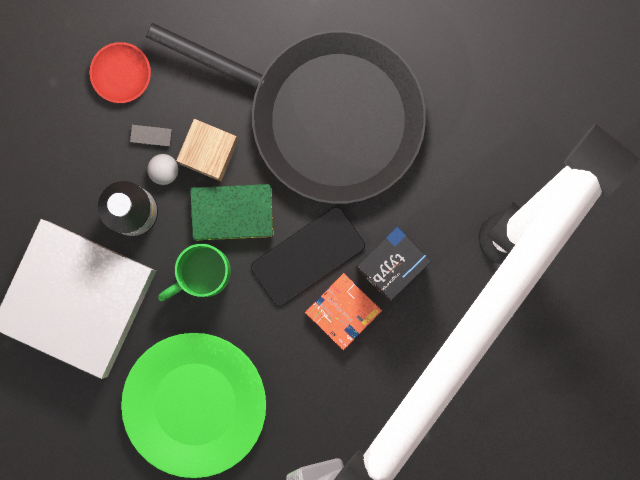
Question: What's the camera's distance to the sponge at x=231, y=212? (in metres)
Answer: 2.38 meters

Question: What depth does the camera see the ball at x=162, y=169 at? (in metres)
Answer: 2.37 meters

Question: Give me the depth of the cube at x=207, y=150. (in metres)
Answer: 2.35 meters

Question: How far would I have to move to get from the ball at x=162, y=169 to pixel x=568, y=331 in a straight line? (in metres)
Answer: 0.61 meters

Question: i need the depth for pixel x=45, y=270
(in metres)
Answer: 2.34 meters

